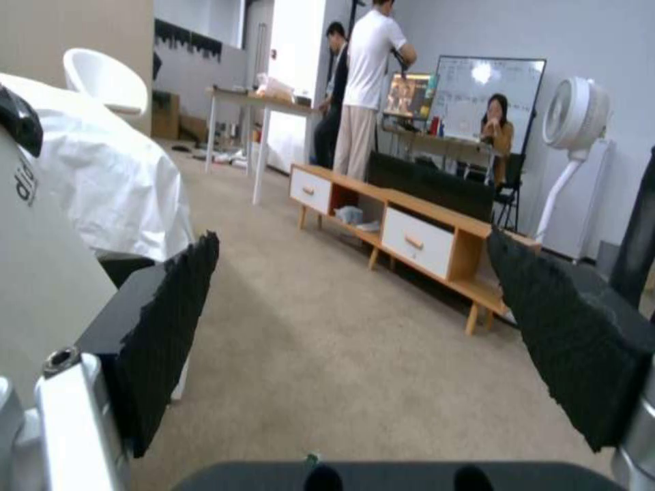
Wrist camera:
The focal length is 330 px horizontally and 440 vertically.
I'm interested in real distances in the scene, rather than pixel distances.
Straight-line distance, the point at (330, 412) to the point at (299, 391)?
11.8 cm

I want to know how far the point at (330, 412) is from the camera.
101.2 cm

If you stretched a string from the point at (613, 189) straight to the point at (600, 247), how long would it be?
49.6 cm

